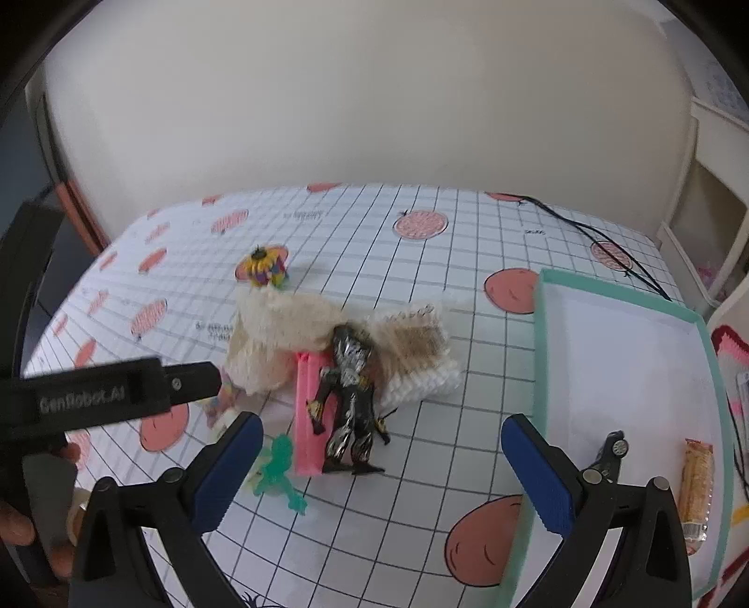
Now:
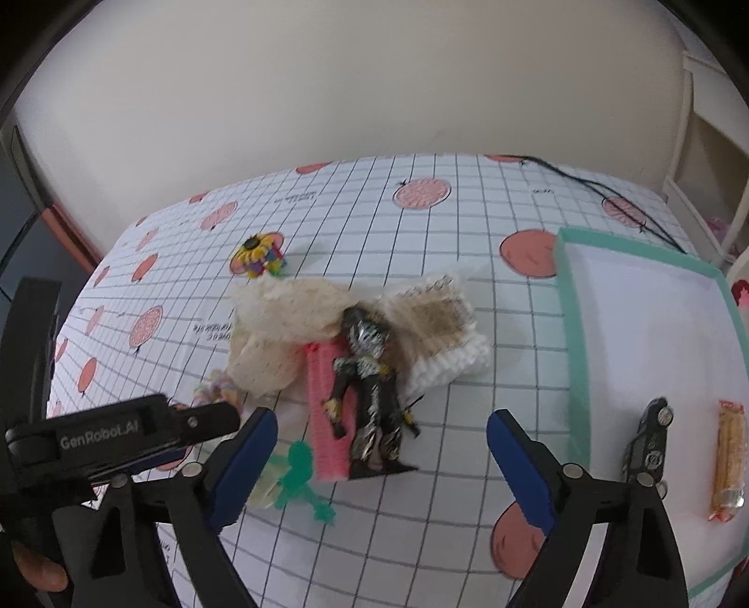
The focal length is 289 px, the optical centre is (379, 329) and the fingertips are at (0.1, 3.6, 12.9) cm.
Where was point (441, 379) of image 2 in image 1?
[413, 395]
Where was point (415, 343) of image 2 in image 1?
[393, 361]
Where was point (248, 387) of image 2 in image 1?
[242, 383]
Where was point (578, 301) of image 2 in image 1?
[550, 338]
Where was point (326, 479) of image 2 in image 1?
[302, 472]
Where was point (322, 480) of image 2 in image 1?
[298, 473]
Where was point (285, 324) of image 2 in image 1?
[281, 332]
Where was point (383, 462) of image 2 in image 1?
[354, 462]
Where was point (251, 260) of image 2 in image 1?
[257, 271]
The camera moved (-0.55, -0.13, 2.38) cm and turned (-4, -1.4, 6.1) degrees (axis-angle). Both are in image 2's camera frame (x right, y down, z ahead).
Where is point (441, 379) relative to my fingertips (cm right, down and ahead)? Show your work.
Same point in image 1: (413, 395)
Lens distortion: small
Without the rotation = (413, 395) rotated by (4, 1.4, -6.1) degrees = (425, 370)
Parallax in x = 425 - 441 = -16 px
Pixels from centre = 425 - 379 = 46 px
Depth = (focal length * move right - pixels from centre * move ahead) / parallax = (289 * (-0.55) - 46 * 2.38) / (-16) = (-158.95 - 109.48) / (-16) = -268.43 / (-16) = 16.8 cm
Right of the camera = (x - centre x) * depth / focal length = (441 - 379) * 16.8 / 289 = 3.6 cm
Down from the camera = (y - centre y) * depth / focal length = (379 - 329) * 16.8 / 289 = 2.9 cm
Offset = (right, down, depth) - fingertips = (3.6, 2.9, 16.8) - (0.1, 3.6, 12.9) = (3.5, -0.7, 3.9) cm
Between the fingers? no
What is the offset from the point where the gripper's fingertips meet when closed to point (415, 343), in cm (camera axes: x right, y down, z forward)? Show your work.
Same point in image 1: (393, 361)
Lens distortion: small
Without the rotation = (393, 361) rotated by (4, 1.4, -6.1) degrees = (402, 339)
Parallax in x = 402 - 415 = -13 px
Pixels from centre = 402 - 379 = 23 px
Depth = (focal length * move right - pixels from centre * move ahead) / parallax = (289 * (-0.55) - 23 * 2.38) / (-13) = (-158.95 - 54.74) / (-13) = -213.69 / (-13) = 16.4 cm
Right of the camera = (x - centre x) * depth / focal length = (415 - 379) * 16.4 / 289 = 2.0 cm
Down from the camera = (y - centre y) * depth / focal length = (343 - 329) * 16.4 / 289 = 0.8 cm
Offset = (right, down, depth) - fingertips = (2.0, 0.8, 16.4) - (0.1, 3.6, 12.9) = (1.9, -2.8, 3.5) cm
Between the fingers? no
